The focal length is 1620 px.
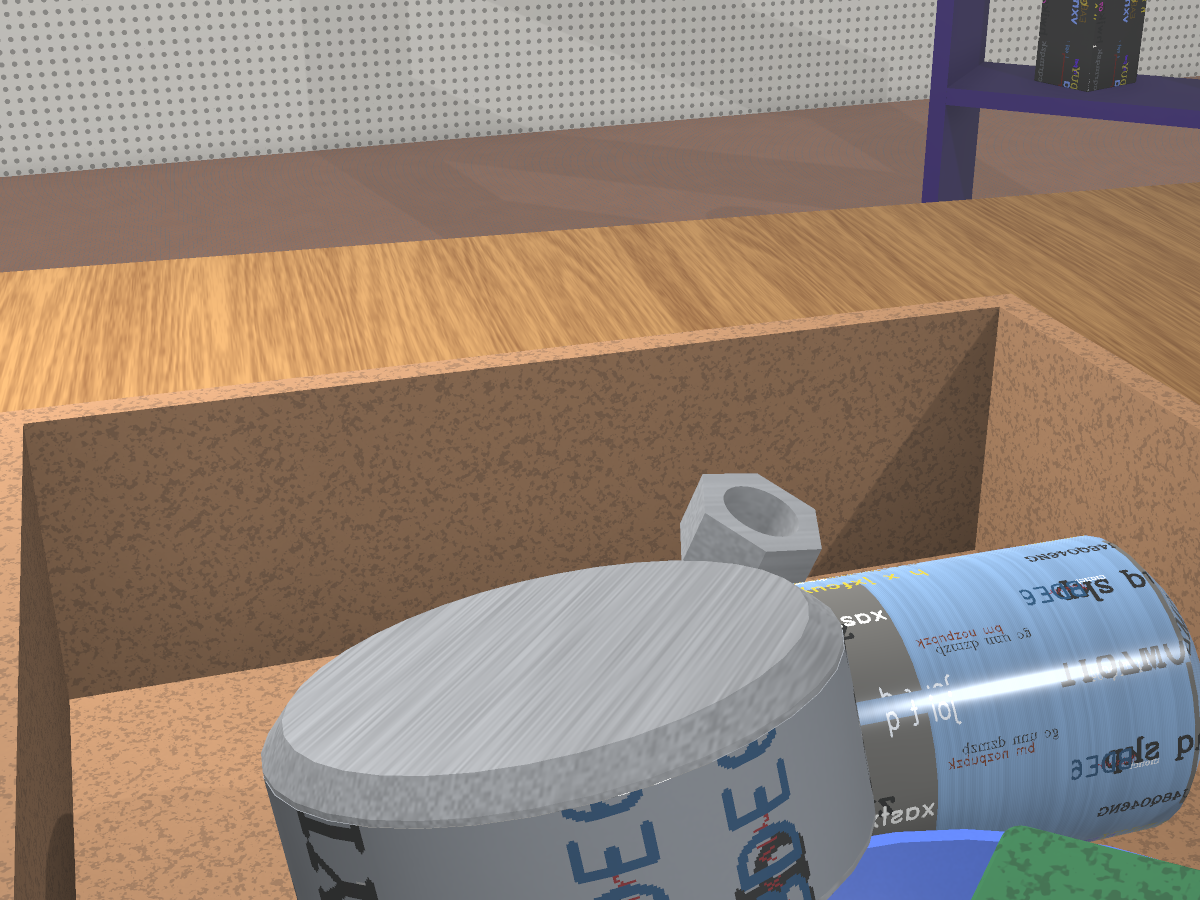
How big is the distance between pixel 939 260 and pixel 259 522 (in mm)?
409

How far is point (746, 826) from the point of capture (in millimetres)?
201

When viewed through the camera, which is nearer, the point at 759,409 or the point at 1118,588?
the point at 1118,588

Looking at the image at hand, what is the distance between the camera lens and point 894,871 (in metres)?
0.29

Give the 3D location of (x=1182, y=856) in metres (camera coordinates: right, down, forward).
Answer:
(0.119, 0.083, 0.332)

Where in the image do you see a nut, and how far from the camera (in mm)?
(760, 513), 346 mm

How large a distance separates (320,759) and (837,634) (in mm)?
73

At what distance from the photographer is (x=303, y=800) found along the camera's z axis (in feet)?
0.69

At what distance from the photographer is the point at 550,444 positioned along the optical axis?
1.310 ft

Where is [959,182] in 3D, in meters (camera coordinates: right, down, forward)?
(0.396, -0.295, 1.784)

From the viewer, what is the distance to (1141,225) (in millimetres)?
754

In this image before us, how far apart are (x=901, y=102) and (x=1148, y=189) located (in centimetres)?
328.0

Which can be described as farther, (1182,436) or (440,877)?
(1182,436)

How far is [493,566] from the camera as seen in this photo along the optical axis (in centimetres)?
40.8

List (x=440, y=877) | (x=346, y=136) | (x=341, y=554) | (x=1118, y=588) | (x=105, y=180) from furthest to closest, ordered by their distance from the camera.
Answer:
(x=346, y=136)
(x=105, y=180)
(x=341, y=554)
(x=1118, y=588)
(x=440, y=877)

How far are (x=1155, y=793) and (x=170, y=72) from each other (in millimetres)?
3372

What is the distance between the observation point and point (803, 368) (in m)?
0.41

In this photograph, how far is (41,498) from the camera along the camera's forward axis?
0.36m
